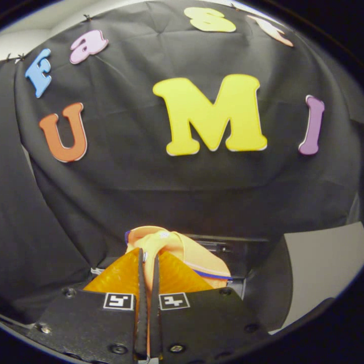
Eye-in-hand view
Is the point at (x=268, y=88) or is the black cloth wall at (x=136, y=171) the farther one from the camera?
the black cloth wall at (x=136, y=171)
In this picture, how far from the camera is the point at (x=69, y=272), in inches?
32.7 inches
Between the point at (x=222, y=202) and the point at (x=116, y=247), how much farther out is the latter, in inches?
11.6 inches
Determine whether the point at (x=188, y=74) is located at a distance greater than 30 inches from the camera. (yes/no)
no
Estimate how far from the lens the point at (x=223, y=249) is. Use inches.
14.8 inches
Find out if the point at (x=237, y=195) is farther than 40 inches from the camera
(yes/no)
no
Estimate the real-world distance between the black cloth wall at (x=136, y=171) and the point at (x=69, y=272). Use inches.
40.6 inches
